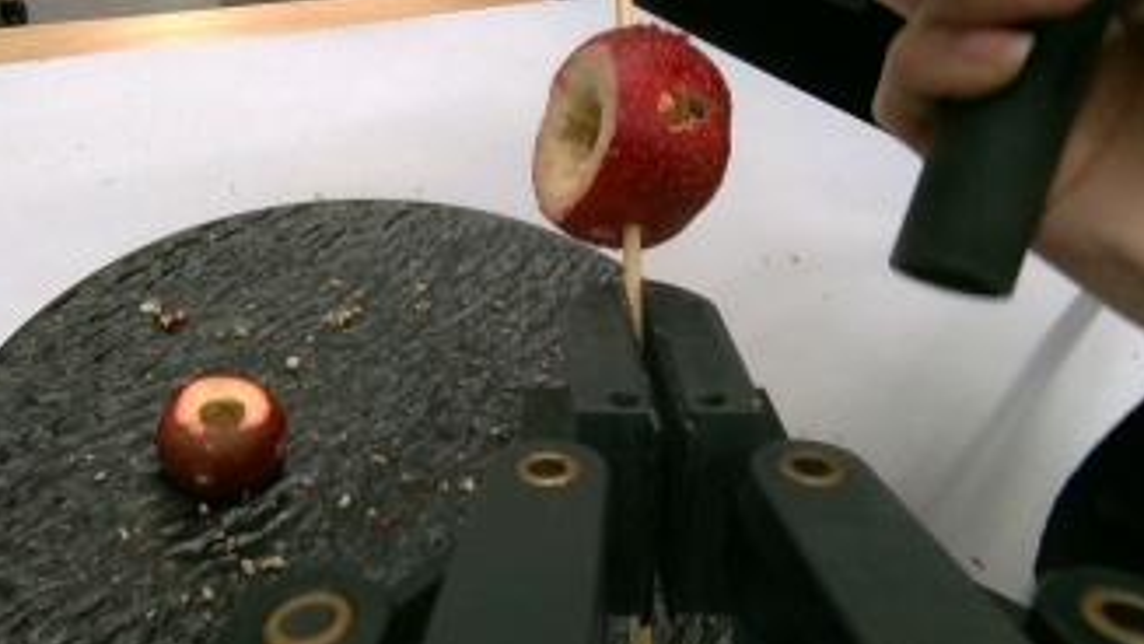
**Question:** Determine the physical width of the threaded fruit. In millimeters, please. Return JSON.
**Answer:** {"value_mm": 25}

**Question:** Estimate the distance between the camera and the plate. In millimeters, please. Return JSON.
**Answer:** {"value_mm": 174}

